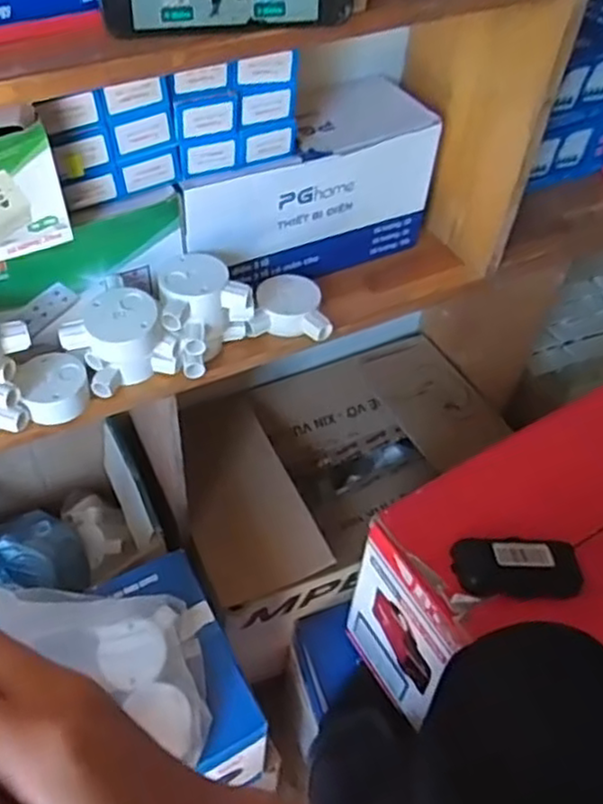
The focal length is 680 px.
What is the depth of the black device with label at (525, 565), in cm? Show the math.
Edge pixels: (452, 568), (581, 568)
Actual size ≈ 11.4 cm
Apparent size = 581 - 452 = 129 px
Depth = focal length · actual size / apparent size = 680 · 11.4 / 129 = 60.1 cm
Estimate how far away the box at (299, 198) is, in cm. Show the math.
Edge pixels: (183, 223), (440, 136)
Actual size ≈ 28.9 cm
Apparent size = √((440 - 183)² + (223 - 136)²) = 271 px
Depth = focal length · actual size / apparent size = 680 · 28.9 / 271 = 72.5 cm
